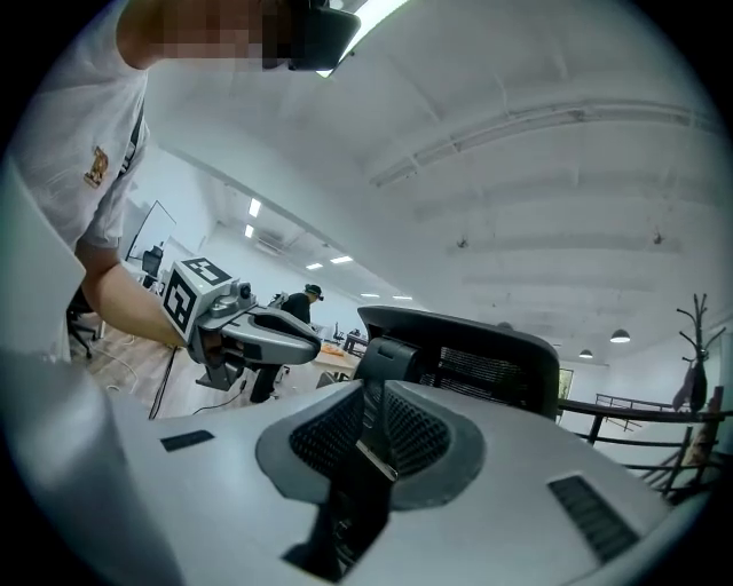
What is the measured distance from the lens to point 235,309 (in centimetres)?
18.2

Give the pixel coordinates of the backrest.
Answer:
(504, 357)

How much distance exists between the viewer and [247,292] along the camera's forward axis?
0.680 feet
